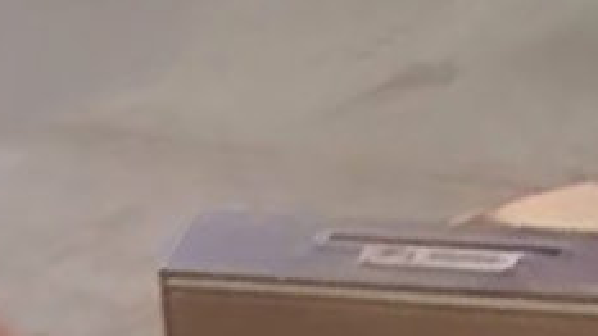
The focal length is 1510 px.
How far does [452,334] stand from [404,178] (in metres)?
0.687

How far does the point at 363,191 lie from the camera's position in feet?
5.731

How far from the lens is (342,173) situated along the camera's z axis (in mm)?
1777

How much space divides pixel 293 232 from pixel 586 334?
236mm

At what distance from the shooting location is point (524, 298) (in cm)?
100.9

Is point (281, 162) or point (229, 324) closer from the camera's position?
point (229, 324)

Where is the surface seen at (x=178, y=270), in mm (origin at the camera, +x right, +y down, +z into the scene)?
(-85, 72, 1057)

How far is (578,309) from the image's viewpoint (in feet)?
3.272

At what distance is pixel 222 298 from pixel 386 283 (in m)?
0.115

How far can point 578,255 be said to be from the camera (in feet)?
3.372

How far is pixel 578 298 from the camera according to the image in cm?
99.7

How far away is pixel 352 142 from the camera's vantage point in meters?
1.780

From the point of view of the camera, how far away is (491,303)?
1018 mm

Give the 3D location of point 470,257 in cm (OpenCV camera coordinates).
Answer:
(11.8, 6.2, 103.6)

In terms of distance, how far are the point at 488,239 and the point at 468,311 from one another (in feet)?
0.176

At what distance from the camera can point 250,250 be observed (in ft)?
3.603

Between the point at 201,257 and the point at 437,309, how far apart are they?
0.174m

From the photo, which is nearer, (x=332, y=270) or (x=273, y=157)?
(x=332, y=270)

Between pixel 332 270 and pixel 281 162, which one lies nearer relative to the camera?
pixel 332 270

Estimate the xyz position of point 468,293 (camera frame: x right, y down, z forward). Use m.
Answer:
(0.116, 0.086, 1.027)
